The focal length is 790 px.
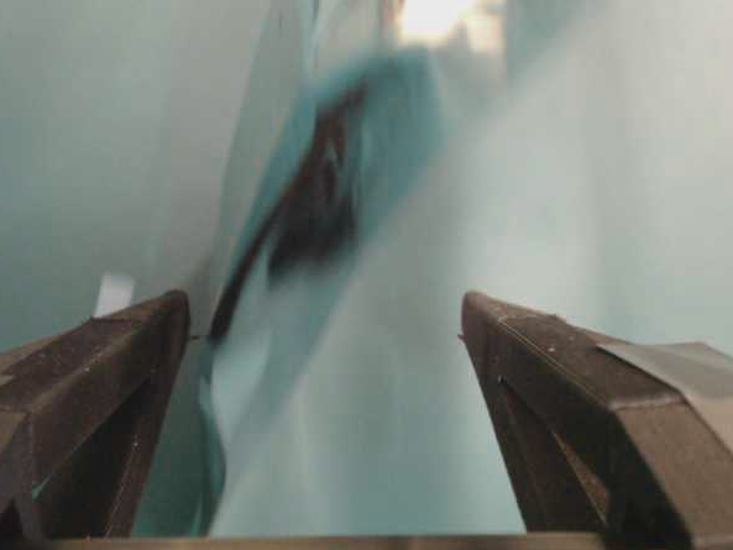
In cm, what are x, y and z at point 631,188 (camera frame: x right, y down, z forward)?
(8.0, -2.6, 23.8)

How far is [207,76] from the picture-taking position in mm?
231

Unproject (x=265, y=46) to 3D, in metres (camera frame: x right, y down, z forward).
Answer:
(-0.032, -0.071, 0.244)

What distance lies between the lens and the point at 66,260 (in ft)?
0.616

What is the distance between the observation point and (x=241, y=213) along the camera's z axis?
0.675 feet

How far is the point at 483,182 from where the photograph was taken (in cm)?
23.0

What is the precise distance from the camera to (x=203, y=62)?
0.766 feet

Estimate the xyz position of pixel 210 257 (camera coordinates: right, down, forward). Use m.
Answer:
(-0.039, -0.004, 0.196)

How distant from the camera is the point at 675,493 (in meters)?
0.070

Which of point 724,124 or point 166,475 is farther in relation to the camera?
point 724,124

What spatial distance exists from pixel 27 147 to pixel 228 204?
54 millimetres

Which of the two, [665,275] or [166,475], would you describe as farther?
[665,275]

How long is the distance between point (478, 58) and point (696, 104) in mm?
76

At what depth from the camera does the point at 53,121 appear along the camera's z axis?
0.687ft

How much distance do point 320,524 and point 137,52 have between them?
0.478ft

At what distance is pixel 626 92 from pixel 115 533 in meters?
0.216

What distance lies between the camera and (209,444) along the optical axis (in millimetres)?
176

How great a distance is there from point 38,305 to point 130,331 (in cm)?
7.7

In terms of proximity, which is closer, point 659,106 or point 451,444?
point 451,444

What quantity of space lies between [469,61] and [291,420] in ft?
0.465

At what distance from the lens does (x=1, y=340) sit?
0.570 ft
